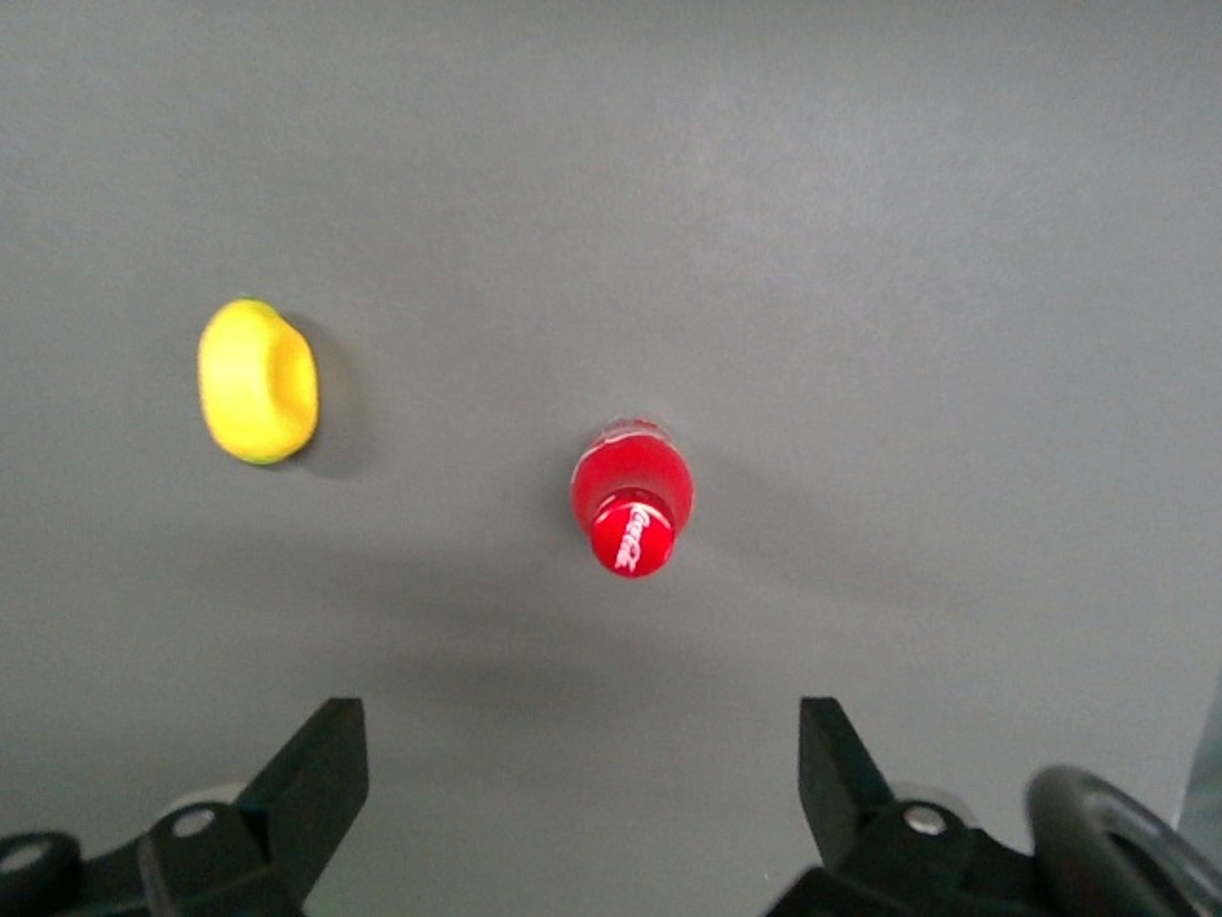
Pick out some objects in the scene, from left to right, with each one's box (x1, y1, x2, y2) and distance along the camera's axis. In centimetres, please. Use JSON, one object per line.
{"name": "yellow plastic object", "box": [199, 300, 319, 464], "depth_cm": 35.5}
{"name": "red bottle", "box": [571, 418, 695, 579], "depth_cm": 23.2}

